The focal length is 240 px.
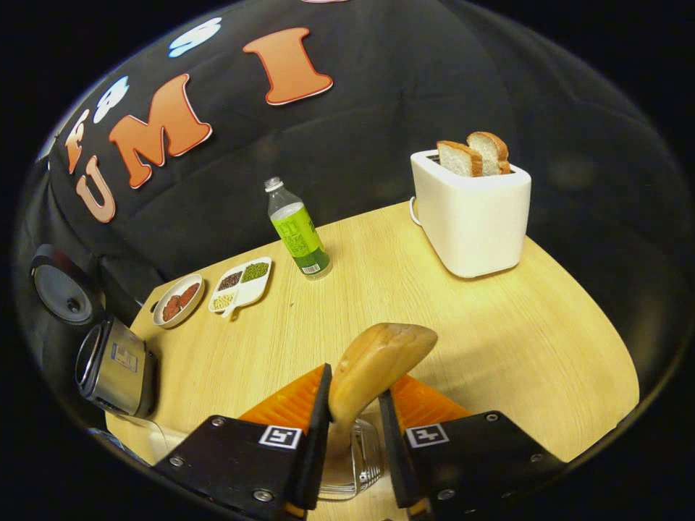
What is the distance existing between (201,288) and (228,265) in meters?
0.117

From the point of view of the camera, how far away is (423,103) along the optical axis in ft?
1.368

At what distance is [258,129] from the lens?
444mm

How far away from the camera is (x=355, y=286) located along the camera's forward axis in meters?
0.367

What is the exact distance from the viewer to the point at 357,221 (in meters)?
0.558

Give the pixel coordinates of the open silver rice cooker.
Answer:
(114, 368)

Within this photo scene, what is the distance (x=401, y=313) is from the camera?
29.2 cm

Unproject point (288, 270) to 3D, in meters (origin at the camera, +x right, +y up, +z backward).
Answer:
(-0.123, -0.023, -0.471)

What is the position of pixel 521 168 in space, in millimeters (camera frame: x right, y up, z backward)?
(513, 316, -486)

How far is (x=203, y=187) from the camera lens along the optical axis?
1.699ft

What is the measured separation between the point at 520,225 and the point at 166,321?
73.0 centimetres

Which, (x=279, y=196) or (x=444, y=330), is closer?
(x=444, y=330)

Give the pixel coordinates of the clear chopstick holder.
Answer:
(357, 466)

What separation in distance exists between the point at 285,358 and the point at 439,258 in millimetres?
291

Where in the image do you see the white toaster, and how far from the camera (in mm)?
(472, 213), 227 mm

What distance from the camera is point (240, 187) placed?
1.765 feet

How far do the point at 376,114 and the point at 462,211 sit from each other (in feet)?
1.302

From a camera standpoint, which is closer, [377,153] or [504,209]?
[504,209]

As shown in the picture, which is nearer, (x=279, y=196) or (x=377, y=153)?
(x=279, y=196)

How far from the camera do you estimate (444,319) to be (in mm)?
260
